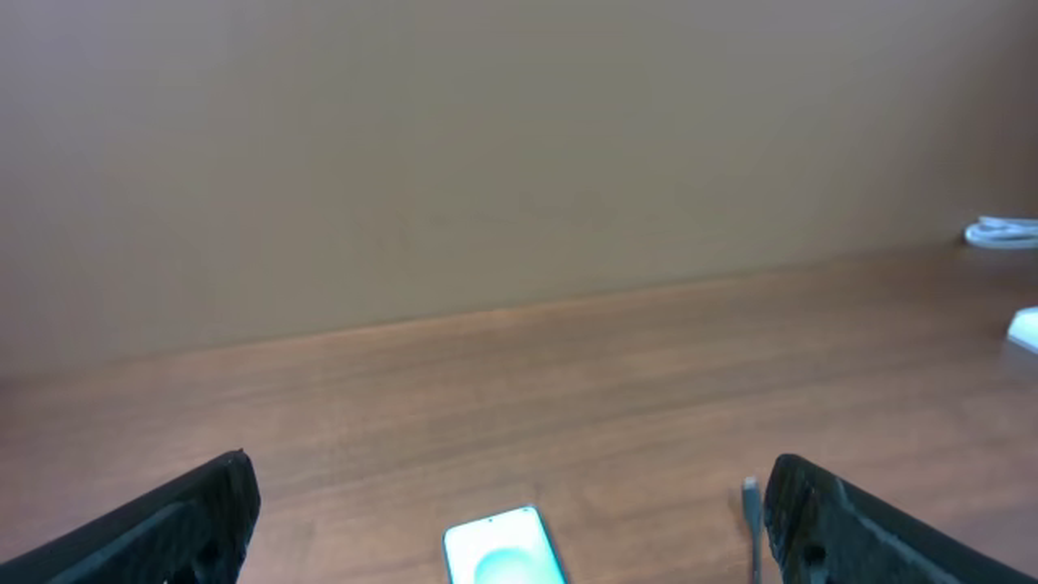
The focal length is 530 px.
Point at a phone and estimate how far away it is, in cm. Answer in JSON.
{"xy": [498, 550], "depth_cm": 34.8}
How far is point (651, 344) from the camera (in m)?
0.570
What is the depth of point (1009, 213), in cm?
75.8
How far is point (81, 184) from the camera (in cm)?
50.0
